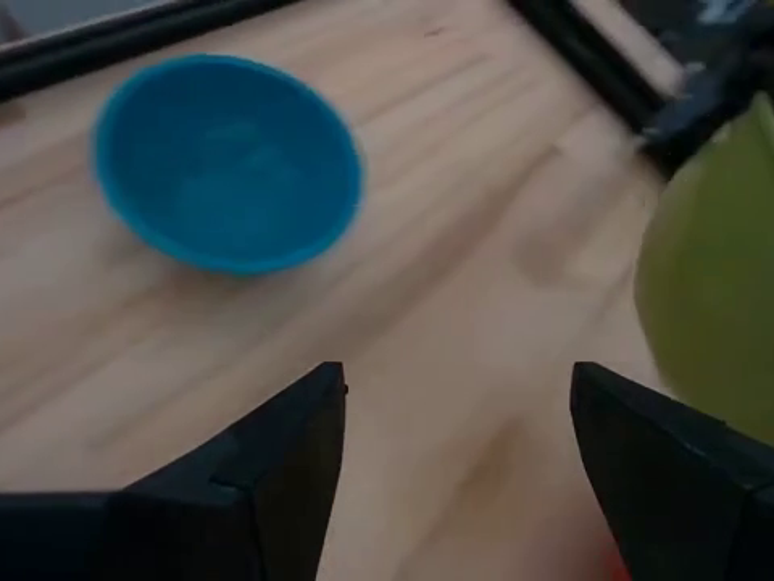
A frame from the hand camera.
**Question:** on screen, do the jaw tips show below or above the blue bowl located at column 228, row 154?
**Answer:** In the camera image, the jaw tips are below the blue bowl located at column 228, row 154.

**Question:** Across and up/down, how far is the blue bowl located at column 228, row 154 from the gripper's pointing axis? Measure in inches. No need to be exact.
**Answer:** It's 6 inches to the left and 1 inch up.

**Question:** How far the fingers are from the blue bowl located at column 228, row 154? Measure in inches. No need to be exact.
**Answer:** I'd put it at 12 inches.

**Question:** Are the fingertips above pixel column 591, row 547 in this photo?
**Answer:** Yes.

